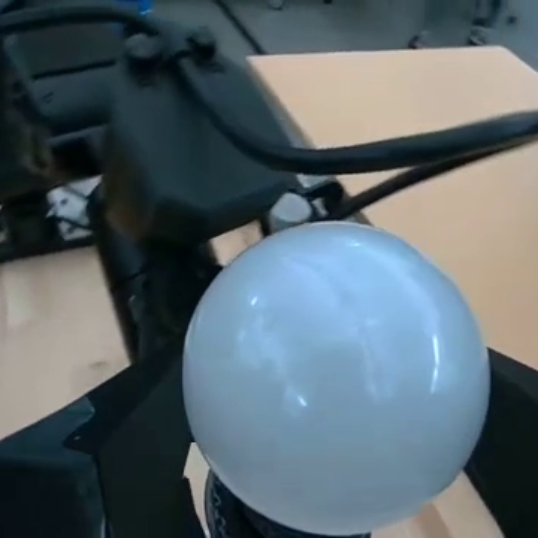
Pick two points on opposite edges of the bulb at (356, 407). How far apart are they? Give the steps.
Real size ≈ 5.6 cm
Endpoints: (236, 257), (430, 499)
Size in pixels = sqrt((430 - 236)^2 + (499 - 257)^2) = 310 px
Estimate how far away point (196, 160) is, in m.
0.172
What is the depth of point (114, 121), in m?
0.174
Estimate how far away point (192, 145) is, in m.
0.173
